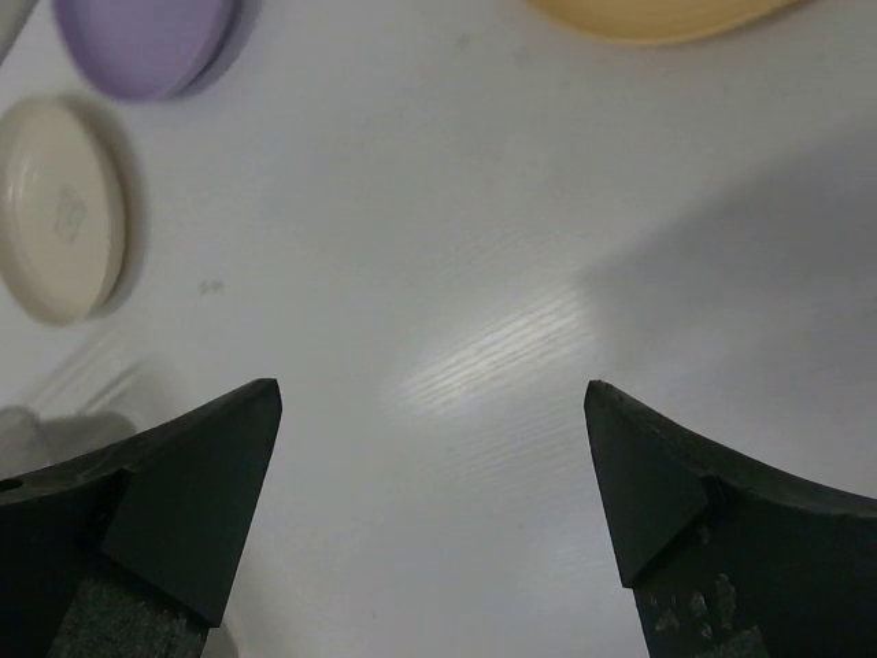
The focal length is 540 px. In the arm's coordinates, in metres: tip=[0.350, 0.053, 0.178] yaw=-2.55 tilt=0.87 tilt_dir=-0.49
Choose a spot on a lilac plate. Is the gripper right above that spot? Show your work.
Lilac plate: at (139, 48)
Where the gripper would land: (586, 327)
Gap right in the image ≈ -0.348 m
Gap up in the image ≈ 0.196 m
Image right, in the arm's axes = (cos(yaw), sin(yaw)) = (cos(-2.55), sin(-2.55)) = (-0.830, -0.558)
Image up, in the arm's axes = (-sin(yaw), cos(yaw)) = (0.558, -0.830)
Move = gap right × image right + gap up × image up = -0.348 × (-0.830, -0.558) + 0.196 × (0.558, -0.830) = (0.398, 0.032) m
Target = tip + move = (0.350, 0.053) + (0.398, 0.032) = (0.748, 0.085) m
Length of the move = √(0.398² + 0.032²) = 0.399 m
Lined up (within 0.02 m)? 0.399 ≥ 0.02, so no
